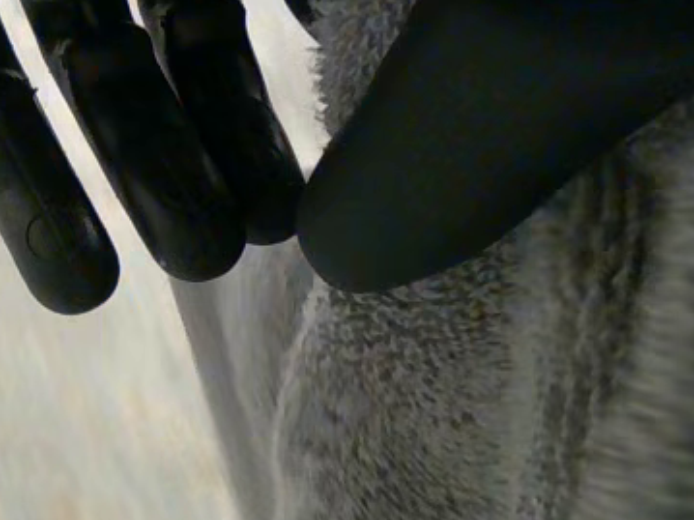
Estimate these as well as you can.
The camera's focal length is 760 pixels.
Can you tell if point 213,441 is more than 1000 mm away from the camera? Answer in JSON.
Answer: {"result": false}
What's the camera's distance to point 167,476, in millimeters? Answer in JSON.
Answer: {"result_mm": 560}
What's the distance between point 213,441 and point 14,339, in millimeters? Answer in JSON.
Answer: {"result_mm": 176}
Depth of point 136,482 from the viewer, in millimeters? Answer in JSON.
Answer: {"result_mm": 555}
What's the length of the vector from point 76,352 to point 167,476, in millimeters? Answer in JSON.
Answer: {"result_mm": 121}
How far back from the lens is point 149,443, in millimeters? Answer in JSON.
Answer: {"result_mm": 567}
